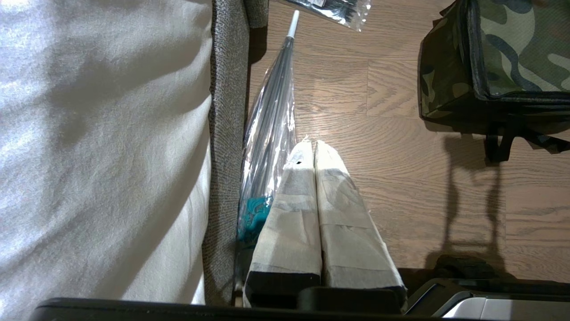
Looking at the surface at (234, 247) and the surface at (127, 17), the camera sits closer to the surface at (127, 17).
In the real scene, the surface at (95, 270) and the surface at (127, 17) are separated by thirteen centimetres, point to point.
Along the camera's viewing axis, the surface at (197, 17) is twenty-five centimetres out.
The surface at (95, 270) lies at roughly fourteen centimetres from the camera.
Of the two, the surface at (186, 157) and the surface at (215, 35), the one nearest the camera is the surface at (186, 157).
